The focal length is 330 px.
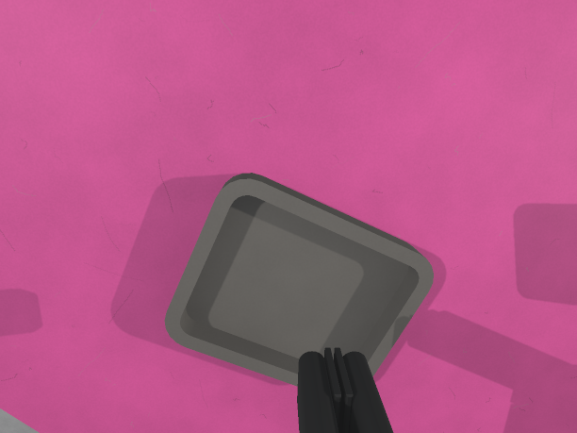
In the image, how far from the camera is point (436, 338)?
163 millimetres

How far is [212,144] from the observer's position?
12.9cm

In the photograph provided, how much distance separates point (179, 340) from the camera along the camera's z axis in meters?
0.138

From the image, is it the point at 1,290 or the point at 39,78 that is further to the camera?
the point at 1,290

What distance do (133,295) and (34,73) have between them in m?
0.095

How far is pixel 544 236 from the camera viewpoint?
0.150 m

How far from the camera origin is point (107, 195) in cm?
13.2

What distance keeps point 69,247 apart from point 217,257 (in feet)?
0.205

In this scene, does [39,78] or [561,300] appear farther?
[561,300]

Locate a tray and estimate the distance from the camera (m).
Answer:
[292, 282], 0.145 m

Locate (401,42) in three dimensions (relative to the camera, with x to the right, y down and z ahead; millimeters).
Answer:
(42, -65, 122)

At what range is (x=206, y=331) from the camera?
0.476 feet

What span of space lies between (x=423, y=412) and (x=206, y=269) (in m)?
0.140

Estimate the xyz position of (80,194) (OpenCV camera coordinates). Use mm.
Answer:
(-84, -9, 131)

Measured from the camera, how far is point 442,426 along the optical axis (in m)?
0.180

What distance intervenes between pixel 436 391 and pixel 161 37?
0.675 feet

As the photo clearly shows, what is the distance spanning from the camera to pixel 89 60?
11.7 centimetres
